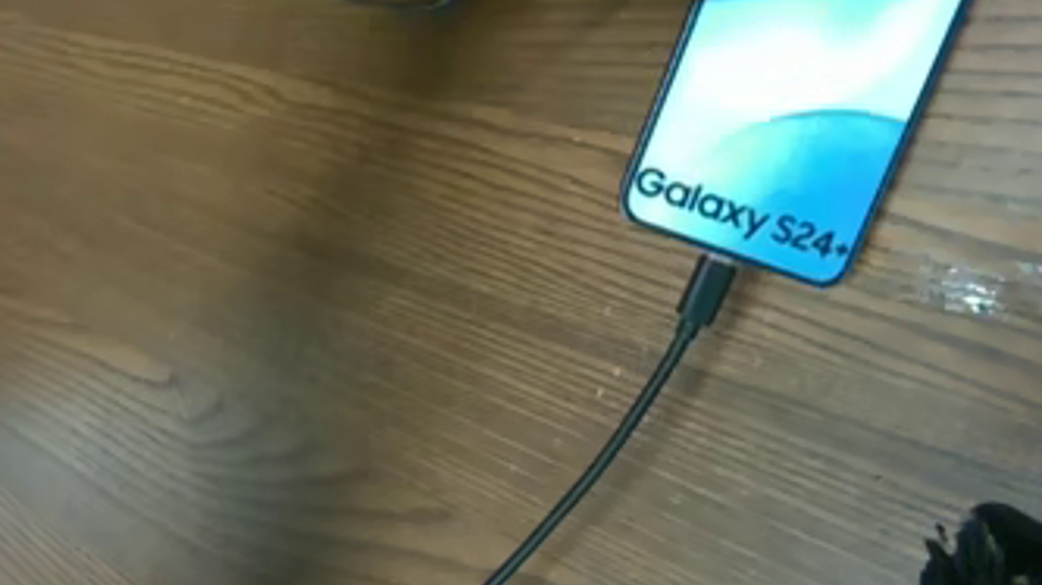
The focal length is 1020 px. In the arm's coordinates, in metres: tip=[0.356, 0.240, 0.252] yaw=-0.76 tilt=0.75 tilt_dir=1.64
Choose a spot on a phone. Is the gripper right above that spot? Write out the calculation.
Phone: at (805, 61)
Where the gripper would land: (954, 332)
Gap right in the image ≈ -0.040 m
Gap up in the image ≈ 0.084 m
Image right, in the arm's axes = (cos(yaw), sin(yaw)) = (cos(-0.76), sin(-0.76)) = (0.725, -0.689)
Image up, in the arm's axes = (-sin(yaw), cos(yaw)) = (0.689, 0.725)
Move = gap right × image right + gap up × image up = -0.040 × (0.725, -0.689) + 0.084 × (0.689, 0.725) = (0.029, 0.088) m
Target = tip + move = (0.356, 0.240) + (0.029, 0.088) = (0.385, 0.328) m
Length of the move = √(0.029² + 0.088²) = 0.093 m
Lined up (within 0.02 m)? 0.093 ≥ 0.02, so no
